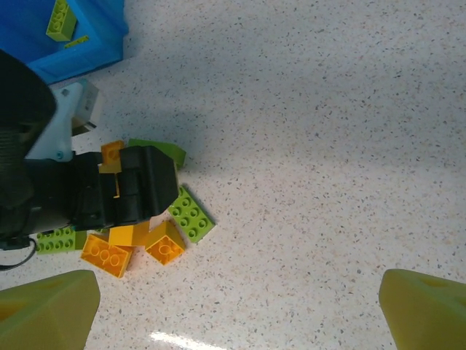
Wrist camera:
From the camera's own point of view, is the orange lego near <111, 258> toward its left or right?

left

Which way would a fan aimed from the green lego near <186, 213> at the orange lego near <111, 258> push the air, left or right as seen by the camera?

left

